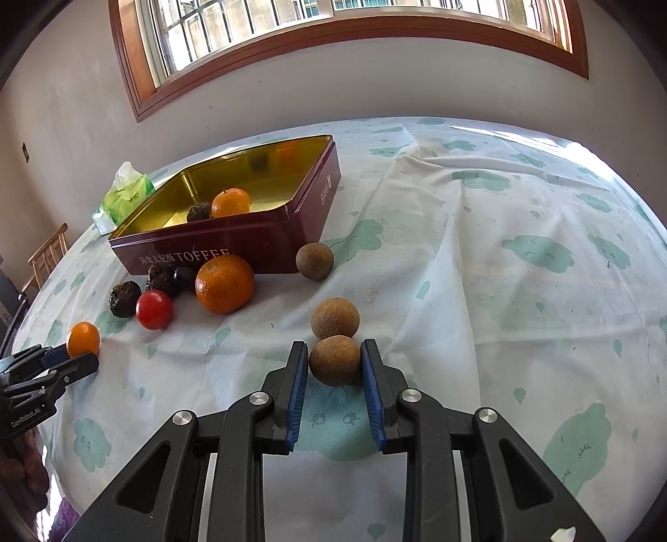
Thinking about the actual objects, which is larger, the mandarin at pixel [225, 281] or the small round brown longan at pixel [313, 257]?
mandarin

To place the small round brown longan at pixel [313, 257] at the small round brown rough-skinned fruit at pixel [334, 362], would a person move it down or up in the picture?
down

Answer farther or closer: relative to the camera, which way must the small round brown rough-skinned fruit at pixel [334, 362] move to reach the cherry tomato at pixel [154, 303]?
farther

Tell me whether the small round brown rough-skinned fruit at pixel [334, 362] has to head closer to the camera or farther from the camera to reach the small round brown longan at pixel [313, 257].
farther

